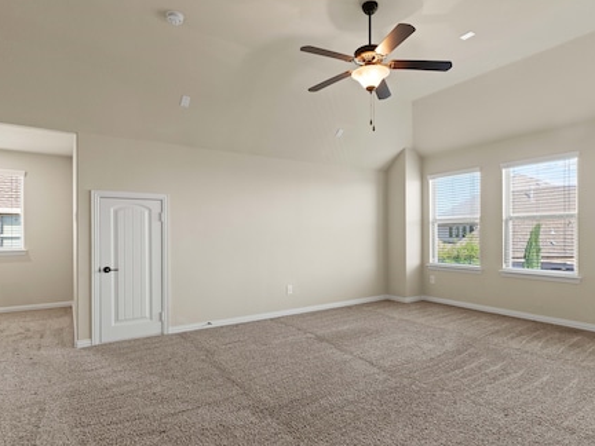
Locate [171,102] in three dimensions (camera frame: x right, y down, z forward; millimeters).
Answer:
(-1462, -1406, 4524)

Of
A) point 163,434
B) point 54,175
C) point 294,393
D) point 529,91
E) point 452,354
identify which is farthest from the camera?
point 54,175

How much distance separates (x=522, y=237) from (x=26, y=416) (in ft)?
20.4

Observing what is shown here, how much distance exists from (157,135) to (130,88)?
0.80 meters

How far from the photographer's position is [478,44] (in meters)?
3.99

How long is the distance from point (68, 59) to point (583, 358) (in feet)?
19.5

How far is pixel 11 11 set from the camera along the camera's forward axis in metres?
3.21

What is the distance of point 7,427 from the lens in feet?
8.62

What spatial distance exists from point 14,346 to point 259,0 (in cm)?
467

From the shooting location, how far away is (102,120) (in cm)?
453

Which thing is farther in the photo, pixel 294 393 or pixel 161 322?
pixel 161 322

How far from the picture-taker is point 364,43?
3.85 m

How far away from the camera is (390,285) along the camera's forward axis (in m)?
7.13

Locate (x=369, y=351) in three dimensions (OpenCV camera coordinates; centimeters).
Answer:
(81, 143, 411)

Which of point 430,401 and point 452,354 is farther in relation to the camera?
point 452,354

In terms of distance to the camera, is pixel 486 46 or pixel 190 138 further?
pixel 190 138

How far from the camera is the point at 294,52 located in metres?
4.06

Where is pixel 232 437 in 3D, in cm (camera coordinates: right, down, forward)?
(-42, 140, 243)

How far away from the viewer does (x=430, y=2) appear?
3.22 metres

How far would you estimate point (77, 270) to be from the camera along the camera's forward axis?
4.56m

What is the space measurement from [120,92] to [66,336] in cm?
318

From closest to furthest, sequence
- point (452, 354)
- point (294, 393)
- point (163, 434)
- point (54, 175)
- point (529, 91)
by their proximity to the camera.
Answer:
point (163, 434) → point (294, 393) → point (452, 354) → point (529, 91) → point (54, 175)

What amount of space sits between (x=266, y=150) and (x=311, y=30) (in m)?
2.36
